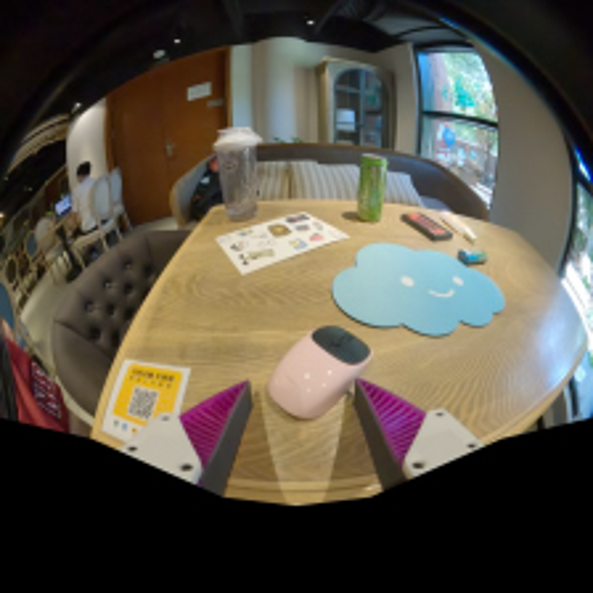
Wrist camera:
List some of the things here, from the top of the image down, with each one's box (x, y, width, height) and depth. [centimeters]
clear plastic cup: [212, 127, 50, 93]; 37.7 cm
green can: [357, 154, 30, 68]; 39.8 cm
striped cushion: [289, 161, 135, 45]; 115.4 cm
striped cushion: [257, 161, 32, 40]; 126.4 cm
white sticker sheet: [217, 212, 132, 63]; 39.8 cm
white pen: [439, 212, 38, 32]; 49.6 cm
blue cloud-shaped mat: [334, 244, 172, 92]; 31.0 cm
small blue object: [458, 249, 29, 16]; 34.9 cm
pink computer mouse: [267, 326, 104, 92]; 17.8 cm
yellow QR code card: [103, 360, 88, 82]; 18.6 cm

